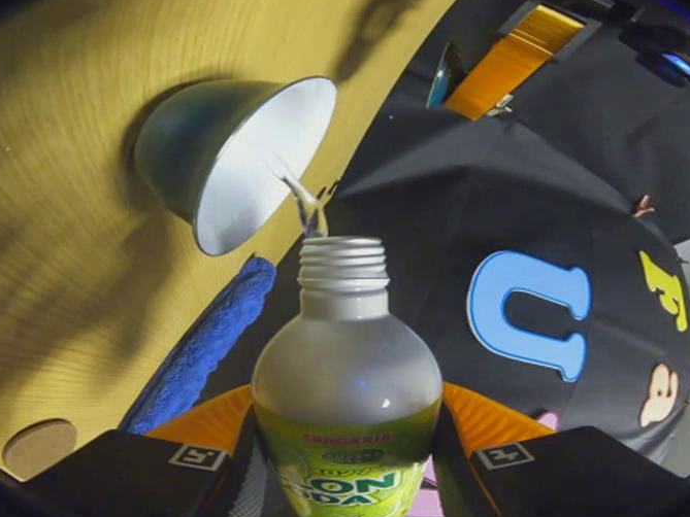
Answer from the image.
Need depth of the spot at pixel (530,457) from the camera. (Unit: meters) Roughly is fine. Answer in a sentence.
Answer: The camera sees the spot at pixel (530,457) at a depth of 0.06 meters.
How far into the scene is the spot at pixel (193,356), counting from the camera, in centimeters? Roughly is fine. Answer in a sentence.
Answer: Along the camera's viewing axis, the spot at pixel (193,356) is 32 centimeters out.
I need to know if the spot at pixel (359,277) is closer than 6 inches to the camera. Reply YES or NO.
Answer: YES
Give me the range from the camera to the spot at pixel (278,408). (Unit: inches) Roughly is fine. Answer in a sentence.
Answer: The range from the camera to the spot at pixel (278,408) is 3 inches.
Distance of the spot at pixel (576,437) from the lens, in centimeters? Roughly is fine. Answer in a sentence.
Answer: The z-distance from the camera to the spot at pixel (576,437) is 7 centimeters.
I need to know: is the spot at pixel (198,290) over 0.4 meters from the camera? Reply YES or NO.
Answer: NO
